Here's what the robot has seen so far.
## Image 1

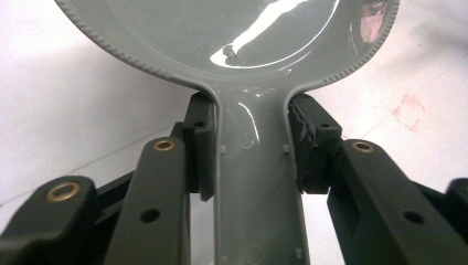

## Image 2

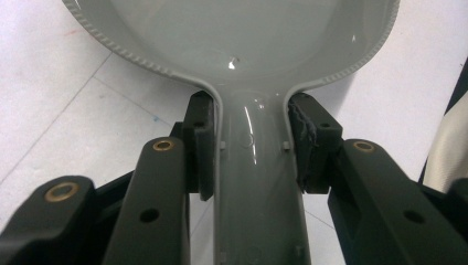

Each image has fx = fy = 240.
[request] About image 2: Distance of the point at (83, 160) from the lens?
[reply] Somewhere near 123 mm.
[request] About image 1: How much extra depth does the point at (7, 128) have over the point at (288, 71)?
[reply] Looks like 29 mm.
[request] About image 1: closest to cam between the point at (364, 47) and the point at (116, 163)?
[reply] The point at (364, 47).
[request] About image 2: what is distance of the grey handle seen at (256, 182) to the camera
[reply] 89 mm.
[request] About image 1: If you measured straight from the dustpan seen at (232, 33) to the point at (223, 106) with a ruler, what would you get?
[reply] It's about 50 mm.
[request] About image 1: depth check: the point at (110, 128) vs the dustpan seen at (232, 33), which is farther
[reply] The point at (110, 128), by depth.
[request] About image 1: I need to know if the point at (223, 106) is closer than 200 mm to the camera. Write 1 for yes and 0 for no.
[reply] 1
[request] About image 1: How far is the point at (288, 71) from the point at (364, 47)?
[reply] Looks like 38 mm.
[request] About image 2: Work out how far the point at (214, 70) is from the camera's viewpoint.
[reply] The camera is 123 mm from the point at (214, 70).
